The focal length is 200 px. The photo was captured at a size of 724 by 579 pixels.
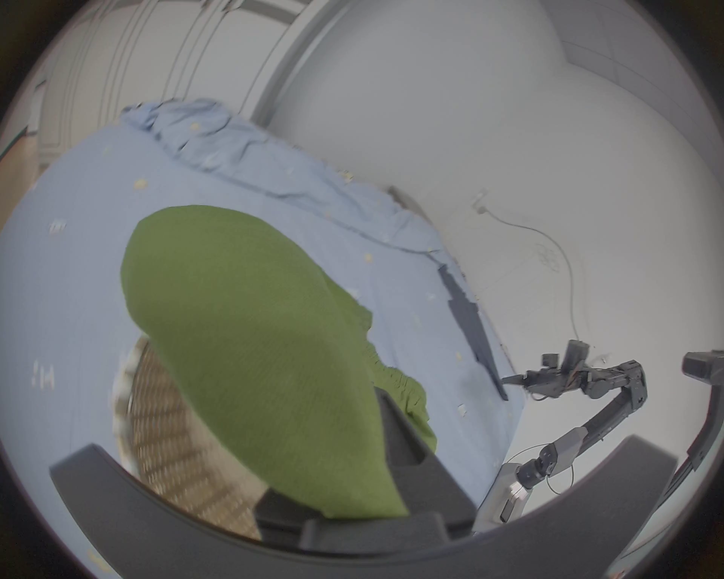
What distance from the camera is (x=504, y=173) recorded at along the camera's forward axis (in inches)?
46.26

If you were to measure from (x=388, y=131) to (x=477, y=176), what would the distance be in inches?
32.50

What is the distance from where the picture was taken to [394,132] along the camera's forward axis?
127.9 centimetres

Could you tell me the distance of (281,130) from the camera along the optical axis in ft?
3.55

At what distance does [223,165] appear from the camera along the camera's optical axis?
1.241 feet

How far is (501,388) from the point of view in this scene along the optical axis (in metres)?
0.67

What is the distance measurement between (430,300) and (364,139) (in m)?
1.36

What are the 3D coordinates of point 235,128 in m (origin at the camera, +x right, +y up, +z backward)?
(-0.420, 0.537, -0.458)

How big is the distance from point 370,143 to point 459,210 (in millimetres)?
905

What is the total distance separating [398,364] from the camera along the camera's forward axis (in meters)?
0.41

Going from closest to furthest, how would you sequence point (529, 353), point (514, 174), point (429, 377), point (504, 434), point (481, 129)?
point (429, 377) → point (504, 434) → point (529, 353) → point (514, 174) → point (481, 129)

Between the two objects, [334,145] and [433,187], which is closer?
[334,145]

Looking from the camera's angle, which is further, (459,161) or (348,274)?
(459,161)

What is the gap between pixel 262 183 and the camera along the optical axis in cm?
45.0

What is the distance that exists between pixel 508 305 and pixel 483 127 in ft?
5.36

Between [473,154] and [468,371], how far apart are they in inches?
71.84

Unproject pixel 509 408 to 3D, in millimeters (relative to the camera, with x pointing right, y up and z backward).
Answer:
(674, -540, -672)

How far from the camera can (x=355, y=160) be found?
1.42 m

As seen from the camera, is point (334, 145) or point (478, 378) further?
point (334, 145)

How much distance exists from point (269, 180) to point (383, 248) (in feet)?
1.45

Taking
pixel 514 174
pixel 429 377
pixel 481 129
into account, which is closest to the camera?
pixel 429 377

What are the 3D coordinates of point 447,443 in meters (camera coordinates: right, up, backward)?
(0.197, -0.354, -0.356)

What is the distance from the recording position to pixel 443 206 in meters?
1.60
